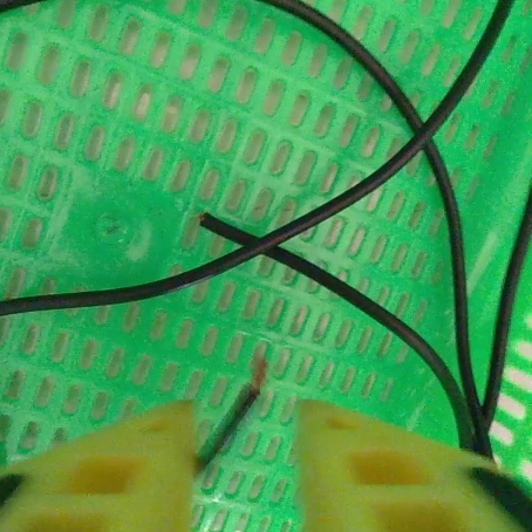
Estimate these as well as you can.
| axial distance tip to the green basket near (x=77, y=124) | 3.0 cm |
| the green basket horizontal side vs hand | Left |
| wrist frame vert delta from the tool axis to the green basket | Up 5.4 cm |
